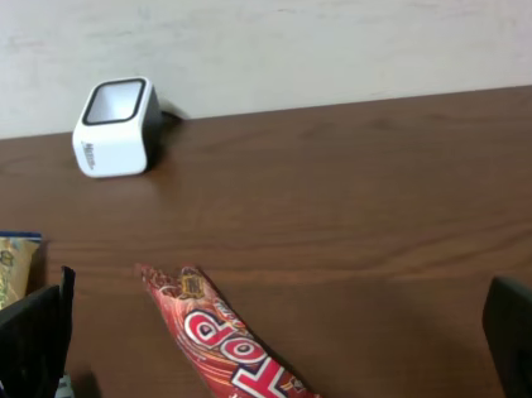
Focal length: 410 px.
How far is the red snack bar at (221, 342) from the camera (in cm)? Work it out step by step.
True span ~ 4.1 cm
Opposite edges: (195, 368), (243, 322)
Apparent span = sqrt((243 - 195)**2 + (368 - 322)**2) = 66 px
Depth = focal length * true span / apparent span = 410 * 4.1 / 66 = 25.5 cm
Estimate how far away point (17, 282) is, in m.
0.316
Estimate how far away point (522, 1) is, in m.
0.504
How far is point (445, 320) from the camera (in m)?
0.268
